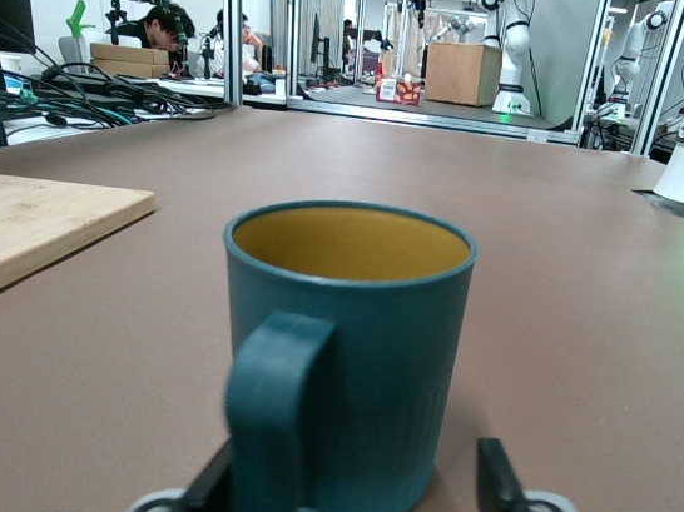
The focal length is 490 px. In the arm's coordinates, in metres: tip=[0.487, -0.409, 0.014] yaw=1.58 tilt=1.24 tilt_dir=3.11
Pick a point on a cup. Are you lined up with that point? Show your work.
Cup: pixel (368, 342)
Going straight down, the gripper lands at: (361, 503)
Error right in the image ≈ -0.001 m
Error up in the image ≈ -0.017 m (measured parallel to the ground, though from here the point appears above the landing spot)
Image right, in the arm's axes = (cos(yaw), sin(yaw)) = (cos(1.58), sin(1.58)) = (-0.009, 1.000)
Image up, in the arm's axes = (-sin(yaw), cos(yaw)) = (-1.000, -0.009)
Move = error right * image right + error up * image up = -0.001 * (-0.009, 1.000) + (-0.017) * (-1.000, -0.009) = (0.017, -0.001) m
New position = tip + move = (0.487, -0.409) + (0.017, -0.001) = (0.504, -0.410) m
Distance to move = sqrt(0.017^2 + (-0.001)^2) = 0.017 m
Lined up (within 0.02 m)? 0.017 < 0.02, so yes
